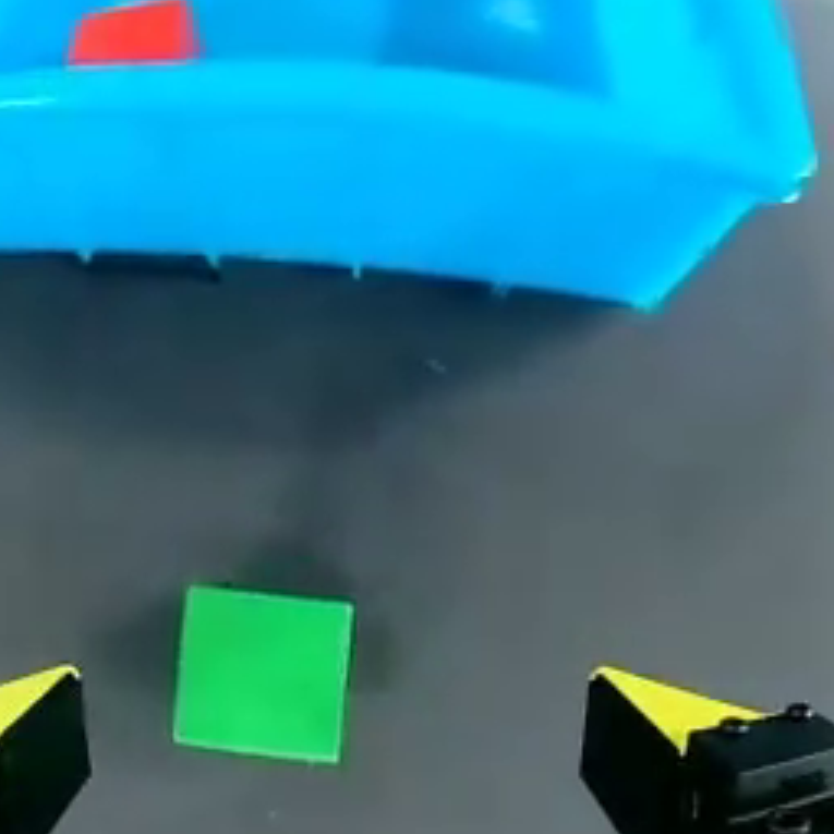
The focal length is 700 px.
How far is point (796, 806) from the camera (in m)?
0.06
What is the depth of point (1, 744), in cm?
7.3
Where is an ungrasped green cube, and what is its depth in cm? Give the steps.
Position in the image: (263, 675)
Edge pixels: (178, 667), (348, 683)
Apparent size = sqrt((348 - 178)^2 + (683 - 667)^2) = 171 px
Physical size: about 3.0 cm
Depth = focal length * physical size / apparent size = 700 * 3.0 / 171 = 12.3 cm
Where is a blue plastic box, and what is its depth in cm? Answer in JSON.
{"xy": [295, 168], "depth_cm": 11.9}
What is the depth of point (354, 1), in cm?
18.2
